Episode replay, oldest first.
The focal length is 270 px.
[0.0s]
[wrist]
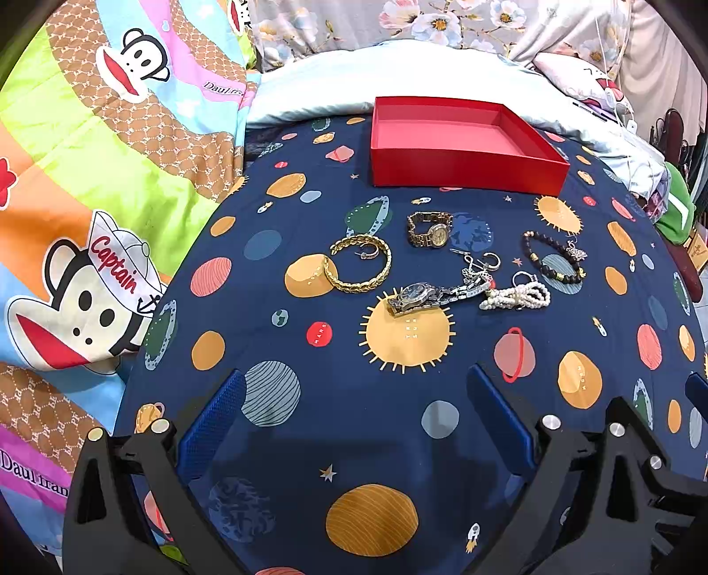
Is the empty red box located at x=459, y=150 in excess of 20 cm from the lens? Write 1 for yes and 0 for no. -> 1
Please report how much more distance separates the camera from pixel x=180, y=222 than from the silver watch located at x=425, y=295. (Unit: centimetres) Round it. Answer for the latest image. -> Depth-wise, pixel x=180, y=222 exceeds the silver watch located at x=425, y=295 by 13 cm.
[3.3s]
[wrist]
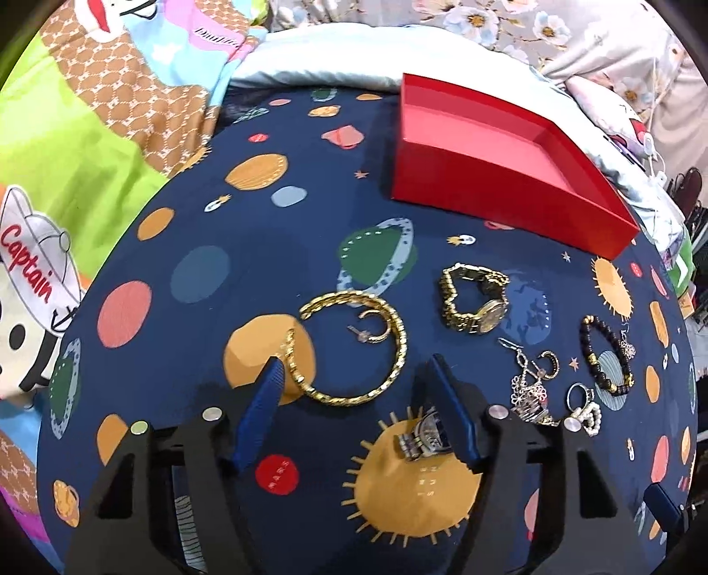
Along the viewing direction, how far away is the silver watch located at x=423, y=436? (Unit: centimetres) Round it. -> Along the camera's viewing axis, the silver watch located at x=423, y=436 is 10 cm out.
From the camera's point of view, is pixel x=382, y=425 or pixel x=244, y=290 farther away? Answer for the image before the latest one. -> Of pixel x=244, y=290 and pixel x=382, y=425, the more remote from the camera is pixel x=244, y=290.
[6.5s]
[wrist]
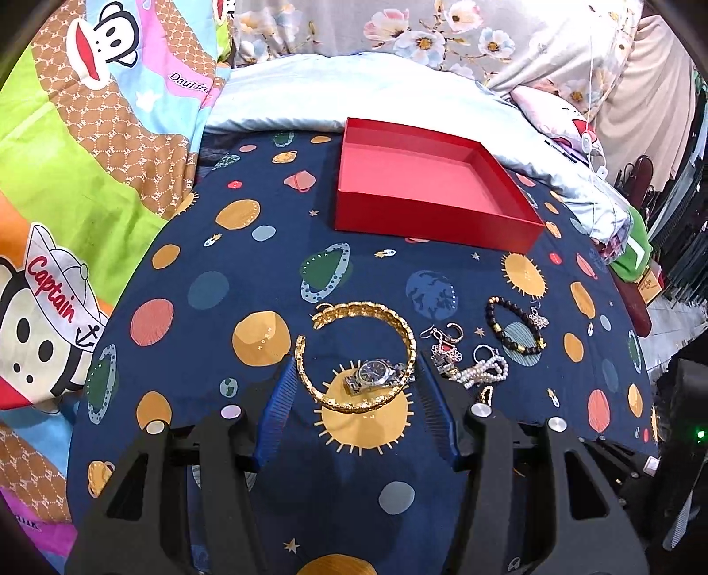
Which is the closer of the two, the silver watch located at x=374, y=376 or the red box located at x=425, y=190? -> For the silver watch located at x=374, y=376 versus the red box located at x=425, y=190, closer to the camera is the silver watch.
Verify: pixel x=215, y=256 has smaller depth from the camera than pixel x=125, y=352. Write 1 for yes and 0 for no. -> 0
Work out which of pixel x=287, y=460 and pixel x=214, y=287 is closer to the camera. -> Of pixel x=287, y=460 and pixel x=214, y=287, the camera is closer to pixel x=287, y=460.
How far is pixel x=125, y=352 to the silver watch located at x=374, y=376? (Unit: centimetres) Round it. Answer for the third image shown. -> As the crow flies, pixel x=125, y=352 to the silver watch located at x=374, y=376 is 21 cm.
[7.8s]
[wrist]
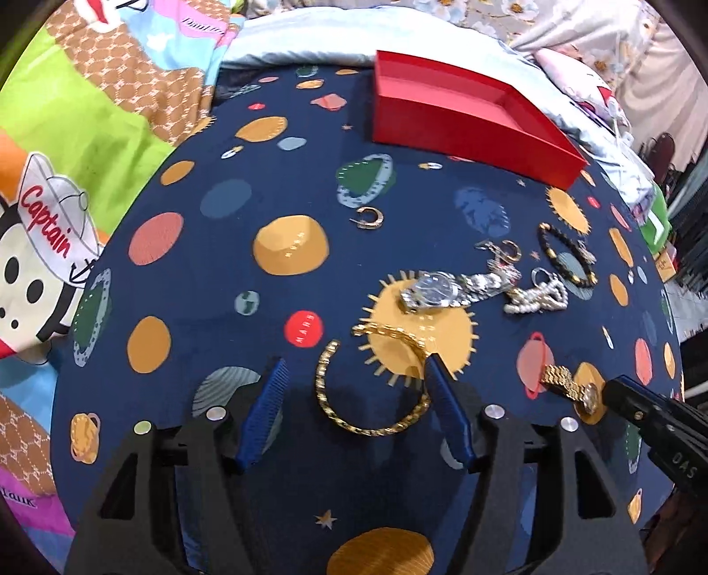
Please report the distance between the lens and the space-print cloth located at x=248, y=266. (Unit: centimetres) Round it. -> In this image, the depth of the space-print cloth located at x=248, y=266 is roughly 15 cm.
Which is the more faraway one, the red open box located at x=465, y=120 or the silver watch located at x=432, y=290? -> Between the red open box located at x=465, y=120 and the silver watch located at x=432, y=290, the more distant from the lens is the red open box.
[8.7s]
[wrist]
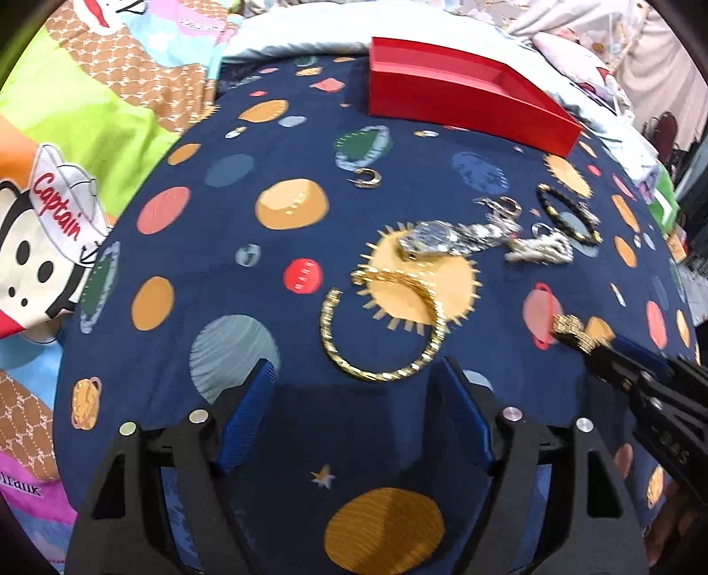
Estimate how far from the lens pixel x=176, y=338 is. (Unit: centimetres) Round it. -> The depth at pixel x=176, y=338 is 12 cm.
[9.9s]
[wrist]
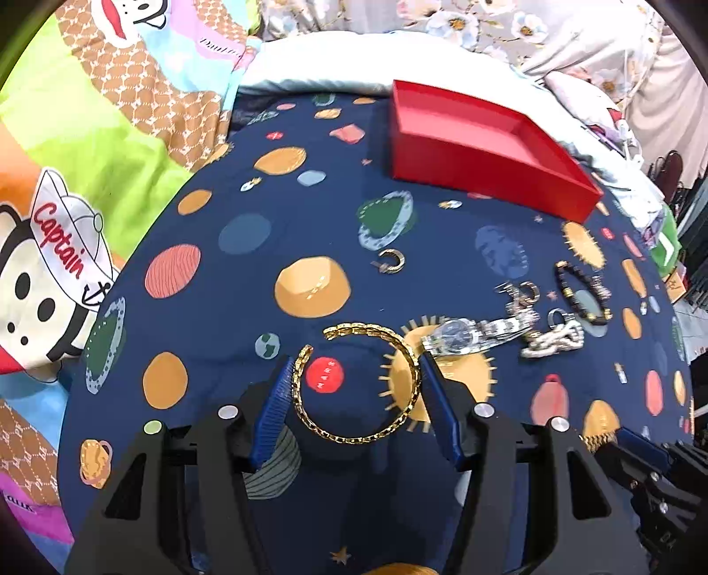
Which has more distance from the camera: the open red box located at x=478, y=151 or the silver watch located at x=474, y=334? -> For the silver watch located at x=474, y=334 versus the open red box located at x=478, y=151, the deeper object is the open red box.
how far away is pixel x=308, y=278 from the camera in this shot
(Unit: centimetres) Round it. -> Pixel x=308, y=278 is at a depth of 17 cm.
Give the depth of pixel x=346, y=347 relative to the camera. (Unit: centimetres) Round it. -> The estimated depth of pixel x=346, y=347 from the camera is 15 cm.
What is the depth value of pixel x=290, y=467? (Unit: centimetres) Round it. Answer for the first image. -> The distance from the camera to pixel x=290, y=467 is 14 cm.
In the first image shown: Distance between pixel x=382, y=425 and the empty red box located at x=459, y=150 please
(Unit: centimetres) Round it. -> The direct distance between pixel x=382, y=425 and the empty red box located at x=459, y=150 works out to 26 cm.
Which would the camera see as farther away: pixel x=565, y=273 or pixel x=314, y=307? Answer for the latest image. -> Measured from the camera, the farther of pixel x=565, y=273 and pixel x=314, y=307 is pixel x=565, y=273.
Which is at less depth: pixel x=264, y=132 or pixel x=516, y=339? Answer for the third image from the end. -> Of pixel x=264, y=132 and pixel x=516, y=339, the shallower in depth is pixel x=516, y=339.
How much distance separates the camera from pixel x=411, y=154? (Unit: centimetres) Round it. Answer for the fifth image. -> The camera sees pixel x=411, y=154 at a depth of 20 cm.
